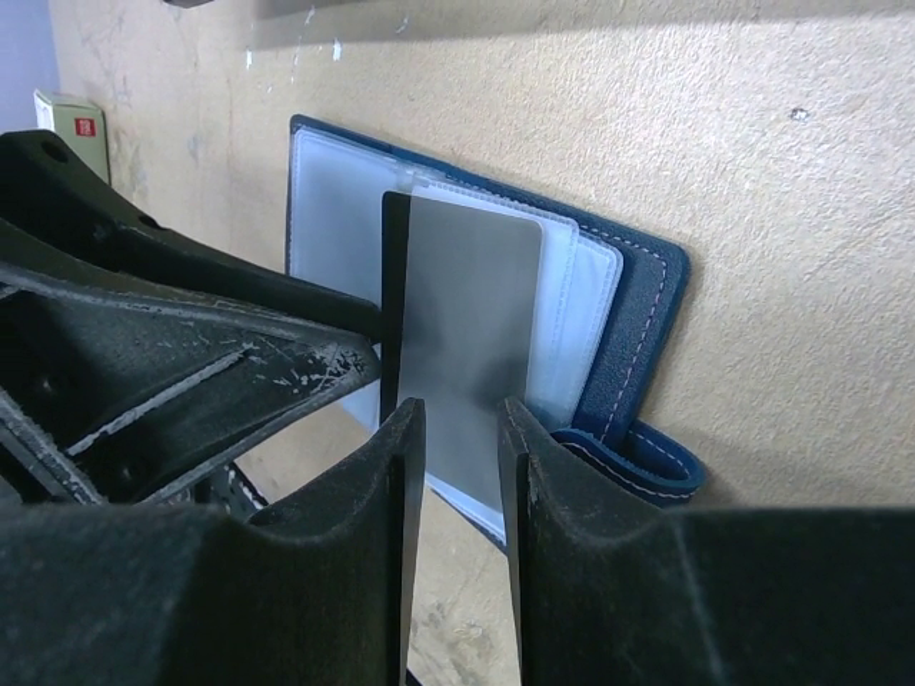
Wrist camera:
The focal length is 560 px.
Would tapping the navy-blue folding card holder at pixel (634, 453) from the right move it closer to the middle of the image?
yes
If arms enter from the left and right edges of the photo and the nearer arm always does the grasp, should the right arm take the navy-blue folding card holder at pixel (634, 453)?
yes
